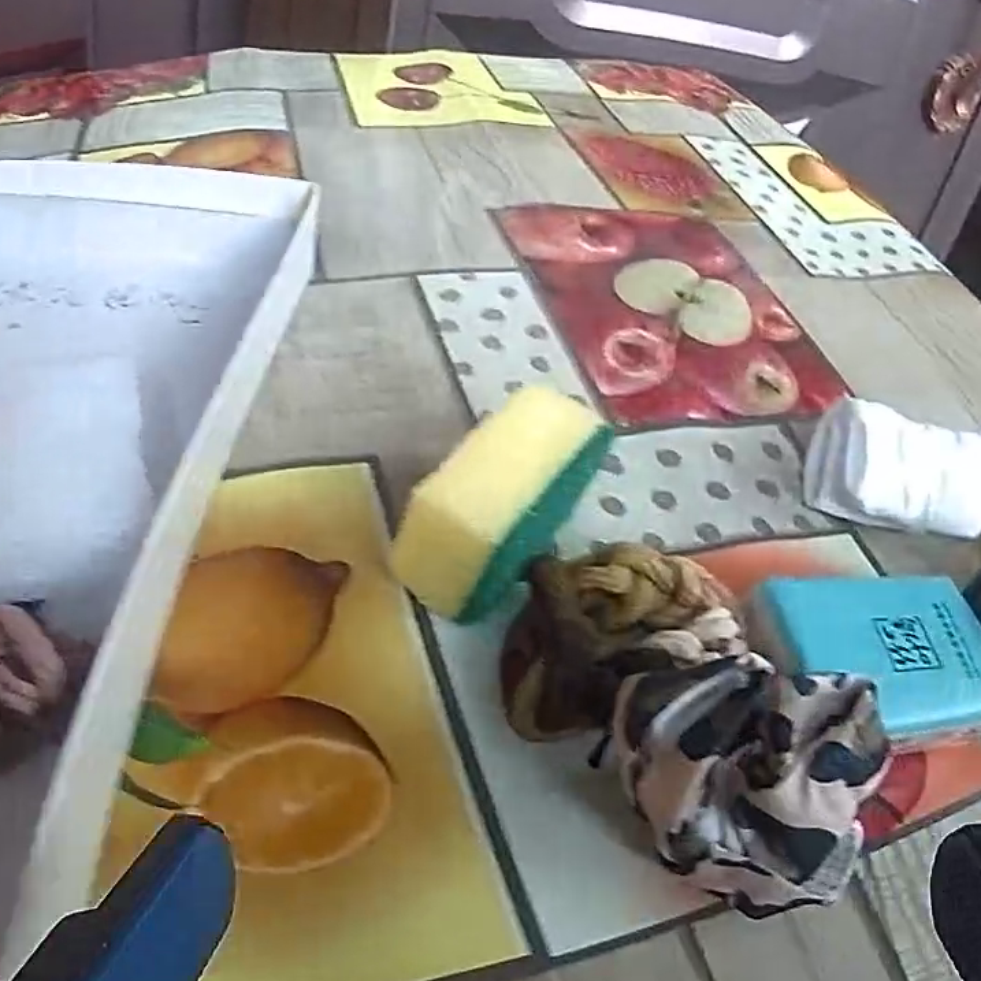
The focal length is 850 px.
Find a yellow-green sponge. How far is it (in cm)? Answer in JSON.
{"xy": [504, 500], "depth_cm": 20.2}
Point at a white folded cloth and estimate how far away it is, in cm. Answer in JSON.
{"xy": [907, 460], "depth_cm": 27.0}
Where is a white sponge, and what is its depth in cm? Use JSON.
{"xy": [59, 493], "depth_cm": 18.0}
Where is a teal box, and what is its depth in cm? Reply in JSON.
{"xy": [888, 656], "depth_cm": 21.6}
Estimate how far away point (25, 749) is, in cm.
16.5
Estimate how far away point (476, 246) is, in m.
0.35
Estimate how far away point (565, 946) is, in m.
0.18
